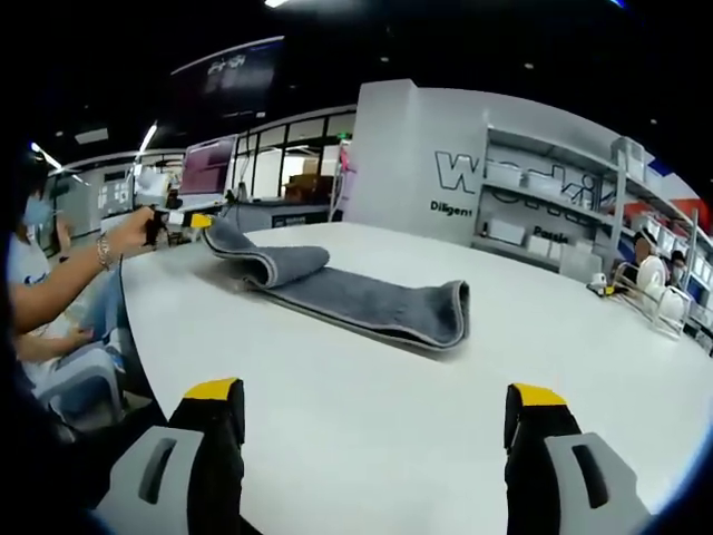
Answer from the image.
- i need the depth for point column 342, row 197
I need it in m. No need to be exact. Digits only.
= 2.9
- What distance is there between point column 450, row 101 and point column 458, row 463? I need it in m. No need to be exact. Digits only.
= 3.3
- Camera-to-point column 428, row 126 range? I need it in m. No need to be exact. Digits only.
= 2.4
- Less than 0.3m from the camera: is that where the table located at column 369, row 446 is? Reply YES or NO.
= YES.
- Which lies at the greater depth: point column 446, row 371 or point column 468, row 140?
= point column 468, row 140
- For my depth test, please say which of point column 458, row 463 and point column 450, row 101 is the farther object.
= point column 450, row 101
